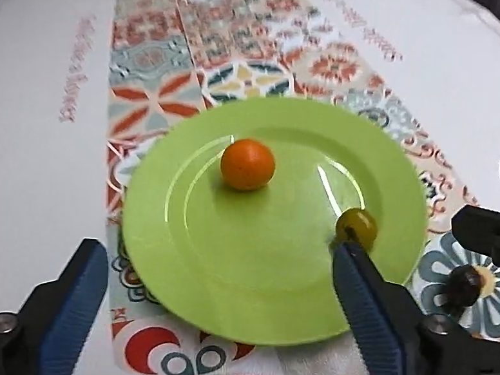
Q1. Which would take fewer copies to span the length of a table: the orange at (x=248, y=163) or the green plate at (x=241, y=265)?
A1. The green plate.

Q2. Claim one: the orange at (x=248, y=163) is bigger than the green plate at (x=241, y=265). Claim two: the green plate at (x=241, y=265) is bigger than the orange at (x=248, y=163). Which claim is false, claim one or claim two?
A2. Claim one.

